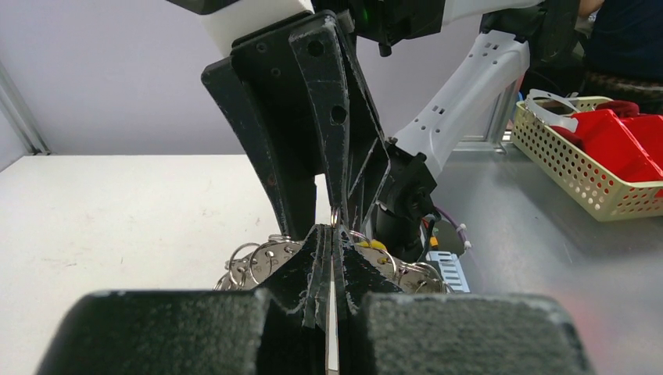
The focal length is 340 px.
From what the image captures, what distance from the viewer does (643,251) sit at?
490mm

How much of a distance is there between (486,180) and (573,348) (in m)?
0.66

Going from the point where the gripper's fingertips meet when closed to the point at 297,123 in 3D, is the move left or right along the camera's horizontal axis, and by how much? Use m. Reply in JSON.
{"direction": "left", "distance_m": 0.021}

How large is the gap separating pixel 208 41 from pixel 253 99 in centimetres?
53.7

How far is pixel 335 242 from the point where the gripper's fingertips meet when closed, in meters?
0.03

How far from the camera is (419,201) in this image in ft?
1.36

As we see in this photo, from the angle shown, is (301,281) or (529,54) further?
(529,54)

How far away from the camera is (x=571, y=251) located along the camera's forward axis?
489 mm

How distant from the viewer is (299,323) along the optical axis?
0.144 ft

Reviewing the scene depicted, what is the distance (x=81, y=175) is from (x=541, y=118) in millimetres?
860

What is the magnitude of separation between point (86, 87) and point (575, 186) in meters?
0.93

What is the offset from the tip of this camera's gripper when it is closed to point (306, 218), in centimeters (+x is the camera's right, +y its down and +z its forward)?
(-1.6, -0.1, 5.7)

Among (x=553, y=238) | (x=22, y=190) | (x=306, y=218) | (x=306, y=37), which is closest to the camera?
(x=306, y=37)

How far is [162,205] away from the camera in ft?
1.85

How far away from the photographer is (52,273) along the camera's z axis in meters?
0.45

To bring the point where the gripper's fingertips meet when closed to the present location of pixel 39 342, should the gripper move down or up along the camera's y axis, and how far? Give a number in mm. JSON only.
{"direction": "down", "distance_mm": 150}

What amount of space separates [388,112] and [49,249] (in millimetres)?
621

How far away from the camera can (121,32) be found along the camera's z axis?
613 mm

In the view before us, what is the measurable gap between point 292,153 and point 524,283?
39.1 centimetres

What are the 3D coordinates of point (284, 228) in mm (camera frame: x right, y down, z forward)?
(-28, 21, 186)

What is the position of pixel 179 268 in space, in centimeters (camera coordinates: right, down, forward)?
(-21.2, 10.6, 45.8)

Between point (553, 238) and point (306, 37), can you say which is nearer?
point (306, 37)

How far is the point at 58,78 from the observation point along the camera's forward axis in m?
0.66

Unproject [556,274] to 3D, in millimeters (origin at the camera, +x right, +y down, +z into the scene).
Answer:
(299, 115, 456)

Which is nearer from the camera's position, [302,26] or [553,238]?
[302,26]

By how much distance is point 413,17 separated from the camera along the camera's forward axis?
0.841 ft

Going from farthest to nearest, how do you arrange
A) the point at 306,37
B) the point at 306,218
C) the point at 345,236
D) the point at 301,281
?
1. the point at 306,218
2. the point at 306,37
3. the point at 345,236
4. the point at 301,281
